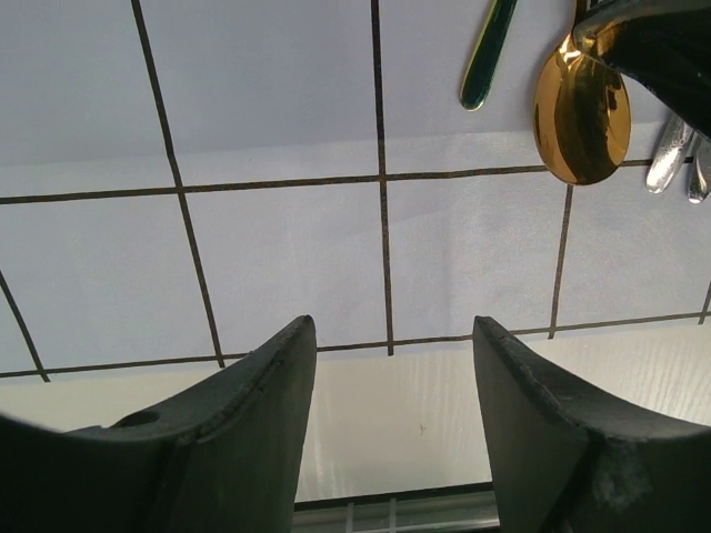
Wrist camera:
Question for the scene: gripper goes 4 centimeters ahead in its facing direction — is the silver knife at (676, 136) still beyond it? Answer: yes
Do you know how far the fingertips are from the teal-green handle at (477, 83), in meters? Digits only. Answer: 0.100
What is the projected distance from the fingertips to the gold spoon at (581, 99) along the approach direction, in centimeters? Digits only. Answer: 7.9
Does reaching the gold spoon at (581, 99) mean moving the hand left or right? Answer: right
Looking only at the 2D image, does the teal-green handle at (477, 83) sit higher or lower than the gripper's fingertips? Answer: higher
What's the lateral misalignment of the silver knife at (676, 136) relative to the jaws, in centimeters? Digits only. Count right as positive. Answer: 11.9
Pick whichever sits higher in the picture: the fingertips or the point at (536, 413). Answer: the fingertips
